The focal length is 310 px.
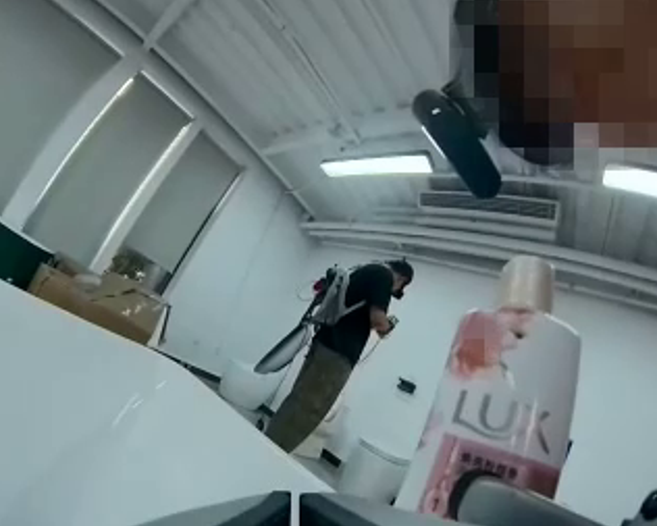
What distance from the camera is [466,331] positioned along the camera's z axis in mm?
154

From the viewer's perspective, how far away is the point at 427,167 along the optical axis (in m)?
2.621

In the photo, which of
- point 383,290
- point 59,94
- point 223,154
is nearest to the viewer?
point 383,290

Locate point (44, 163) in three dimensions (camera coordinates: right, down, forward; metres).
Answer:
(-2.707, -1.156, 2.420)

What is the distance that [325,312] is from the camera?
184.4 cm

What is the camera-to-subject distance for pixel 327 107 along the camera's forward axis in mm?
3024

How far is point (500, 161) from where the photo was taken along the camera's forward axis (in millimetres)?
2560

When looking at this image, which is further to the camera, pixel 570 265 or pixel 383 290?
pixel 570 265

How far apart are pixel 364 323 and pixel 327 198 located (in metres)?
2.811

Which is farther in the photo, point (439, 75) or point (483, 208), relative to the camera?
point (483, 208)

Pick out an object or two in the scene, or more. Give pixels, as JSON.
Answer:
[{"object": "pink bottle", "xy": [500, 408]}]

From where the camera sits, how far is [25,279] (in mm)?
1840

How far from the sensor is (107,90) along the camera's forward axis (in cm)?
275.6

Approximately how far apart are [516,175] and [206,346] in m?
3.774

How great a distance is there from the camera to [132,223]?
306.6 cm

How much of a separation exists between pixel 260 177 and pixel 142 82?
1.831 m

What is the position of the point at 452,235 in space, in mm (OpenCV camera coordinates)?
(1235, -298, 3138)

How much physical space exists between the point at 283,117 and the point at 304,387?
9.488ft
